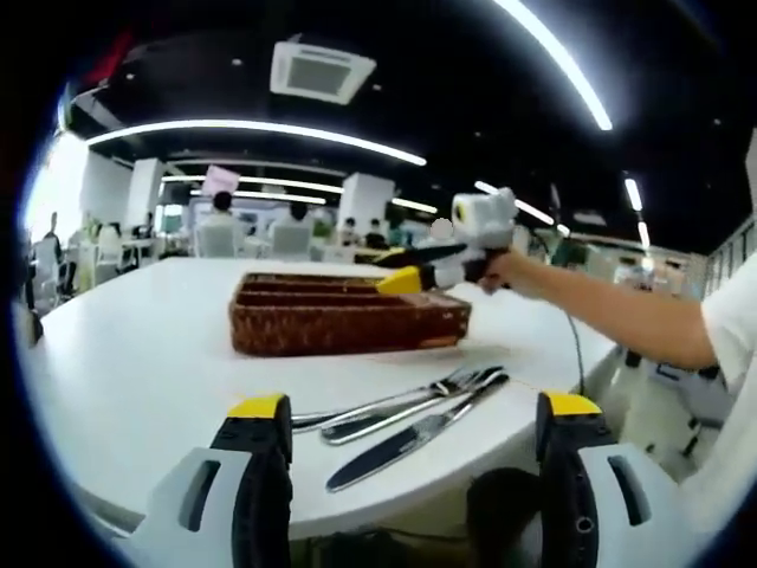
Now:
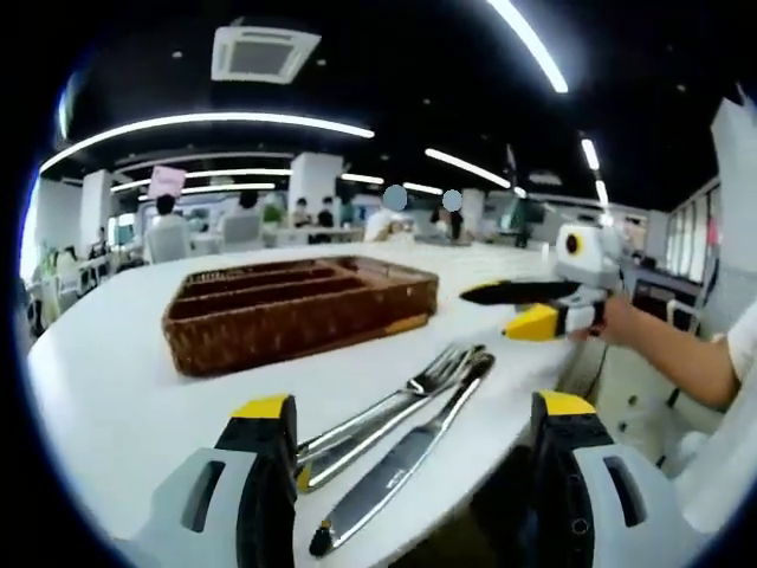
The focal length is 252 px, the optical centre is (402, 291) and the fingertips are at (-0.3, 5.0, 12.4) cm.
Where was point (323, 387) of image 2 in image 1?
[360, 379]
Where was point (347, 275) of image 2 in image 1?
[392, 294]
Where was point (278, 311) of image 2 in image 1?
[333, 314]
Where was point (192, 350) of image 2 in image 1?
[253, 334]
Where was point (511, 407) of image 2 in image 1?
[516, 413]
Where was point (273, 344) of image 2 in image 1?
[324, 340]
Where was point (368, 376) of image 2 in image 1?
[399, 375]
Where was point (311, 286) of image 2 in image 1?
[361, 299]
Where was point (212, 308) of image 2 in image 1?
[272, 304]
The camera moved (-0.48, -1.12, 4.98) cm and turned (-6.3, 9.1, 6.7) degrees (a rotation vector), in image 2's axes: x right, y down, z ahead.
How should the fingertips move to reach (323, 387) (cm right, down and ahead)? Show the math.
Match in image 1: (360, 379)
Lens distortion: too large to triangulate
Estimated depth ~ 18.4 cm
Right of the camera ~ -6.4 cm
Down from the camera ~ 7.7 cm
From the fingertips = (right, down, depth) - fingertips = (-6.4, 7.7, 18.4) - (-0.3, 5.0, 12.4) = (-6.1, 2.7, 6.0) cm
Would closing now pinch that exact spot? no
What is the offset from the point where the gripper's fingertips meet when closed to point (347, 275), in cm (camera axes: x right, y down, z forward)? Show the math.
Match in image 1: (392, 294)
Lens distortion: small
Without the rotation = (392, 294) rotated by (6.3, -9.1, -6.7) degrees = (350, 270)
Parallax in y = 270 - 275 = -5 px, too small to triangulate
Estimated depth ~ 37.0 cm
Right of the camera ~ -8.4 cm
Down from the camera ~ -2.5 cm
From the fingertips = (right, down, depth) - fingertips = (-8.4, -2.5, 37.0) - (-0.3, 5.0, 12.4) = (-8.1, -7.5, 24.6) cm
Would closing now pinch that exact spot? no
